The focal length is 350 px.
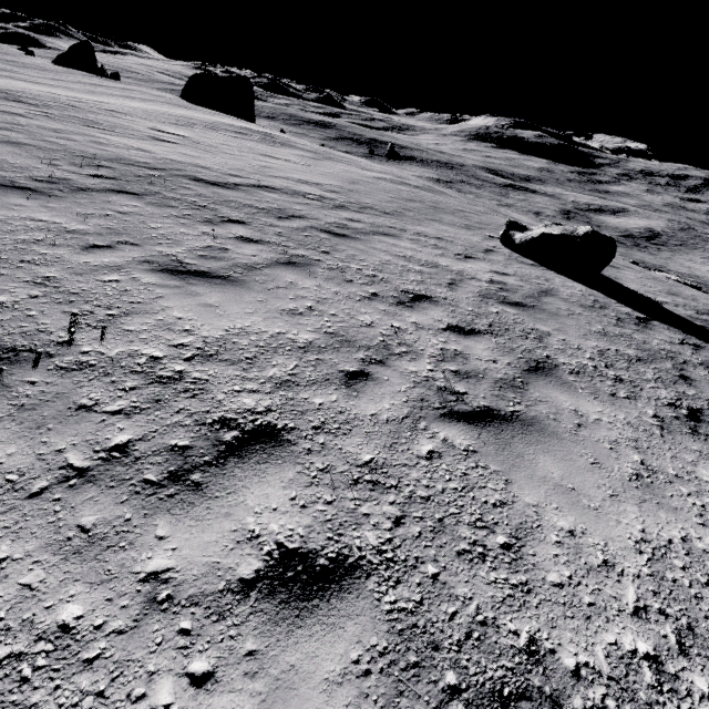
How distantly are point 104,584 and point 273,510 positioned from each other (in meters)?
0.90

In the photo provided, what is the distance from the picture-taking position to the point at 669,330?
25.8 feet

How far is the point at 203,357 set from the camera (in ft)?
11.1

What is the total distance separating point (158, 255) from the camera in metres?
5.11

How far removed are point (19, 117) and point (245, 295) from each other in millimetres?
13110

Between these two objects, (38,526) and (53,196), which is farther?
(53,196)

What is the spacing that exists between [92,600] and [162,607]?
32 cm

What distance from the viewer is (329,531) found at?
225 centimetres

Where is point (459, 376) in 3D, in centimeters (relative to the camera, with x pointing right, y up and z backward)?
(124, -26, -421)

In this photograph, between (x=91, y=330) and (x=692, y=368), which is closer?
(x=91, y=330)

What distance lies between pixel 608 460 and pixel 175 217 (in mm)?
7512

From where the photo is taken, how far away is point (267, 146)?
20.4 meters

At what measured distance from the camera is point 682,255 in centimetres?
7025

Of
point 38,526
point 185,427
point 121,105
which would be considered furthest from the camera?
point 121,105

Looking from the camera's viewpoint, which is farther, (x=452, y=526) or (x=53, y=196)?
(x=53, y=196)

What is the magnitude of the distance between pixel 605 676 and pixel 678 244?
104 m

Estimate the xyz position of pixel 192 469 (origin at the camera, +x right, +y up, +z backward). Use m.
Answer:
(-1.09, -0.77, -2.38)

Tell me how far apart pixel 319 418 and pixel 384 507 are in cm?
94

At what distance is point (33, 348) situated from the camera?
2998 mm

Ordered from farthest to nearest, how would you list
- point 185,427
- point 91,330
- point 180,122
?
point 180,122 > point 91,330 > point 185,427

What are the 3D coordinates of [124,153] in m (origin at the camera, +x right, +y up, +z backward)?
(-6.47, 5.66, -9.98)

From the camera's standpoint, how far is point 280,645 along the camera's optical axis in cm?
172

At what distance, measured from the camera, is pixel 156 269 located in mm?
4711
